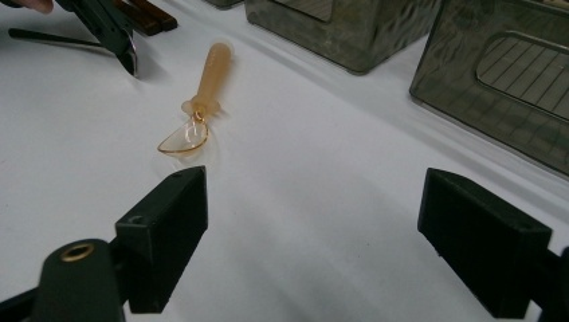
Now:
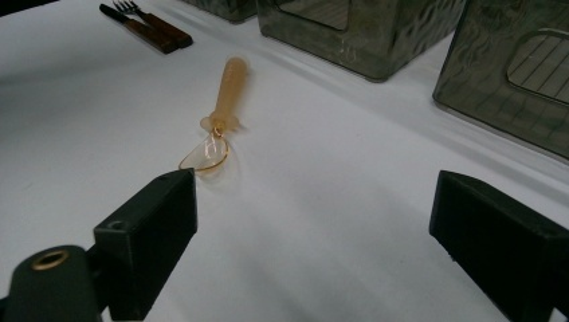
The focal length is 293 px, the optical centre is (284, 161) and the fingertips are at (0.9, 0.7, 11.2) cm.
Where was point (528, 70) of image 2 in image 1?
[499, 70]
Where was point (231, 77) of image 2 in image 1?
[214, 62]
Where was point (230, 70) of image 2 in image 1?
[214, 56]
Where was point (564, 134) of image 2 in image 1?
[525, 132]
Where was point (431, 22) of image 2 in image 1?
[412, 19]
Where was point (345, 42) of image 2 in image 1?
[329, 34]
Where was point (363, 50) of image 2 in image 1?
[346, 43]
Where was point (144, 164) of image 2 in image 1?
[122, 145]
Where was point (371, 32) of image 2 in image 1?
[354, 26]
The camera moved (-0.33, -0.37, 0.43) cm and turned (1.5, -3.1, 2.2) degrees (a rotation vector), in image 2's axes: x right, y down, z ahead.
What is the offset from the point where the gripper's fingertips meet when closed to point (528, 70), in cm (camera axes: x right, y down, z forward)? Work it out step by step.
Match in image 1: (499, 70)
Lens distortion: small
With the camera's turn undone = (499, 70) rotated by (-1.5, 3.1, -2.2) degrees = (519, 66)
Shift in x = 519 - 528 = -9 px, too small to triangulate
Depth by eye ~ 15.6 cm
Right of the camera = (x - centre x) * depth / focal length = (528 - 284) * 15.6 / 293 = 13.0 cm
Down from the camera = (y - centre y) * depth / focal length = (70 - 161) * 15.6 / 293 = -4.8 cm
Offset = (right, down, depth) - fingertips = (13.0, -4.8, 15.6) - (0.9, 0.7, 11.2) = (12.1, -5.5, 4.4) cm
Would the fingertips close on that exact spot? no
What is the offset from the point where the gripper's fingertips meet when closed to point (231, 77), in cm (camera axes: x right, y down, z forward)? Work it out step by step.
Match in image 1: (214, 62)
Lens distortion: small
With the camera's turn undone = (214, 62) rotated by (-1.5, 3.1, -2.2) degrees = (228, 74)
Shift in x = 228 - 231 = -3 px, too small to triangulate
Depth by eye ~ 23.0 cm
Right of the camera = (x - centre x) * depth / focal length = (231 - 284) * 23.0 / 293 = -4.2 cm
Down from the camera = (y - centre y) * depth / focal length = (77 - 161) * 23.0 / 293 = -6.6 cm
Offset = (right, down, depth) - fingertips = (-4.2, -6.6, 23.0) - (0.9, 0.7, 11.2) = (-5.1, -7.3, 11.8) cm
Would the fingertips close on that exact spot? no
